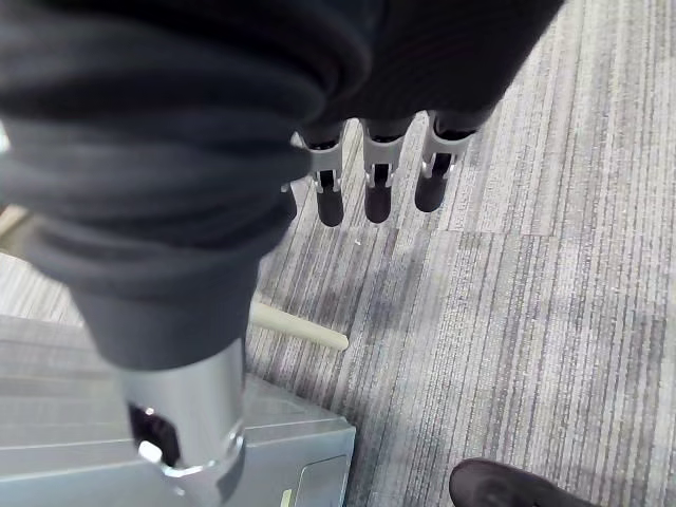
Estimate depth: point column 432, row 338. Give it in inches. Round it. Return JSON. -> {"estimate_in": 18}
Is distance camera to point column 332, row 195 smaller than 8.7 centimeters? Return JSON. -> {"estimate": false}
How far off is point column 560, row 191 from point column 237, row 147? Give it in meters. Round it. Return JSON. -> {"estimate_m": 0.53}
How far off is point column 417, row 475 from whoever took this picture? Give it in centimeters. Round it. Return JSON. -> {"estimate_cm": 42}
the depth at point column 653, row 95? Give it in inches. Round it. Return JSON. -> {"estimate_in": 17}
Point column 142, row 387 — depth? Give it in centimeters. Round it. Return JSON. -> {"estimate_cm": 7}
